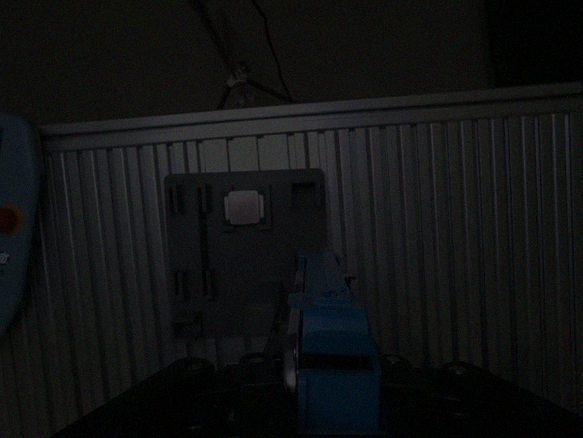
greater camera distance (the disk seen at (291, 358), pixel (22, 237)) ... pixel (22, 237)
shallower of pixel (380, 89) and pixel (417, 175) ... pixel (417, 175)
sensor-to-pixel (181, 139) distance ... 470 mm
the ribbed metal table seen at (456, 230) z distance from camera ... 475 mm
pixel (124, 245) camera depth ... 475 mm
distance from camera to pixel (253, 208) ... 455 mm
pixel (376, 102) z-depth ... 468 mm
